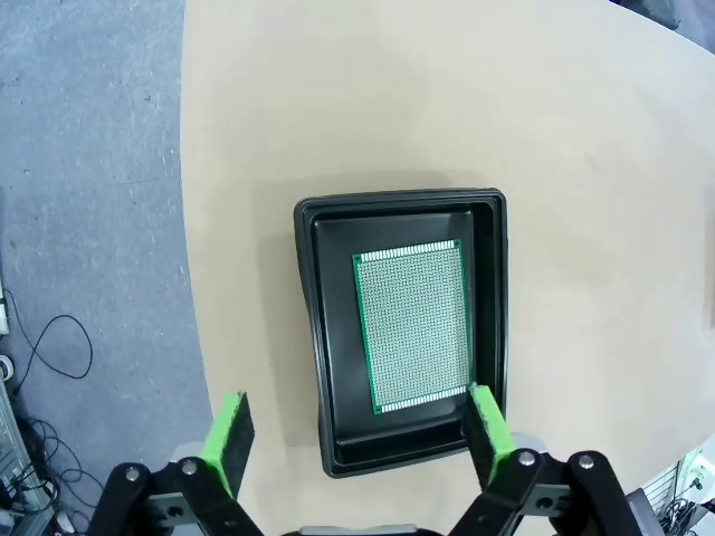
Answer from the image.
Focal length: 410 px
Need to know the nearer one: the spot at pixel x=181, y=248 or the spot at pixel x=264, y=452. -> spot at pixel x=264, y=452
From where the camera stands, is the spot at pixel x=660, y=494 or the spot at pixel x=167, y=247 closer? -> spot at pixel x=660, y=494
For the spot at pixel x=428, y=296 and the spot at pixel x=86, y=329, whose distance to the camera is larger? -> spot at pixel x=86, y=329
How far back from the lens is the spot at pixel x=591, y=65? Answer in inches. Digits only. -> 11.7
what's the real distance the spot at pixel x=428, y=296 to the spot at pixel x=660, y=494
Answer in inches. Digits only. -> 34.3
